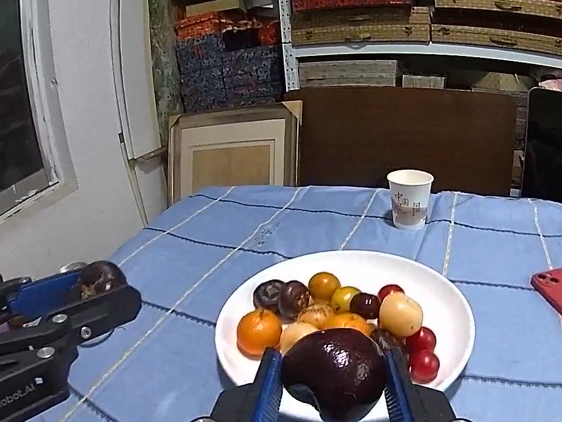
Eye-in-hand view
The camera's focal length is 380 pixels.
the white paper cup width estimate: 2.3 inches.
the dark purple fruit at pixel column 333, row 369 width: 1.2 inches.
closer to viewer the dark purple fruit at pixel column 333, row 369 vs the white paper cup: The dark purple fruit.
